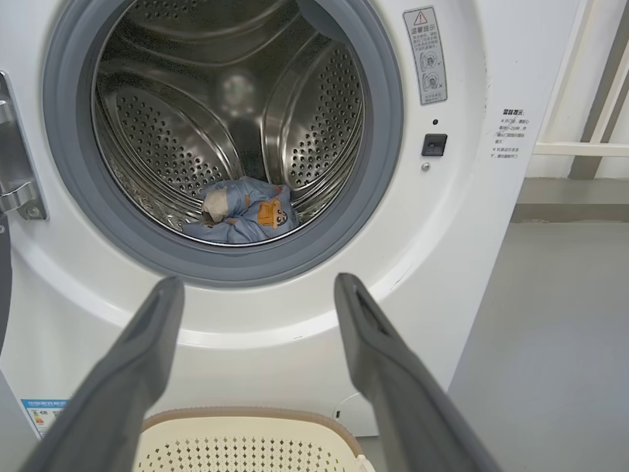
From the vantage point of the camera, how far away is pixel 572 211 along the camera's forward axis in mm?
1346

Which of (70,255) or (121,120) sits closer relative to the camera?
(70,255)

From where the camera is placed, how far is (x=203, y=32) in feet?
1.938

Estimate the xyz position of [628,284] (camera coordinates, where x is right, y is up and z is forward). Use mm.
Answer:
(796, -123, 1026)

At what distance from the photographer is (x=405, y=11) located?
0.318 meters

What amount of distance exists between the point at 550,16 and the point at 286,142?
46.9 cm

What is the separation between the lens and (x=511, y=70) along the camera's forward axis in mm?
341

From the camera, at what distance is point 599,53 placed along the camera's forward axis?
1.295 m

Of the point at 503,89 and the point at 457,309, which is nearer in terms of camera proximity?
the point at 503,89

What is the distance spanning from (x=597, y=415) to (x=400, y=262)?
51.6 centimetres

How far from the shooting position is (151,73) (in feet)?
2.027

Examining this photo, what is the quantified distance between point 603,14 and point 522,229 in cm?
74.9

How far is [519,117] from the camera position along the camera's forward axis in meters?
0.364

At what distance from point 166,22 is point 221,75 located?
12.1cm

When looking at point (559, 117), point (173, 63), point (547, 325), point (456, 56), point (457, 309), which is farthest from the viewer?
point (559, 117)

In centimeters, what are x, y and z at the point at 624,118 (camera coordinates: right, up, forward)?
(113.0, 42.7, 143.9)

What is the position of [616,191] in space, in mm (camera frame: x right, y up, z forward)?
(1096, 164, 1456)

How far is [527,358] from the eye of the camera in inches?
30.73

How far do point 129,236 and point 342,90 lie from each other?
19.10 inches

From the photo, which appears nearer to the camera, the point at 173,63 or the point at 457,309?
the point at 457,309

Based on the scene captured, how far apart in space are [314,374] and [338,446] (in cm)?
8.4

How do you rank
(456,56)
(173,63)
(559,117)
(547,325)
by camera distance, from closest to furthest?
(456,56) < (173,63) < (547,325) < (559,117)

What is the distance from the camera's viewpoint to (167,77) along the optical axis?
0.627 metres
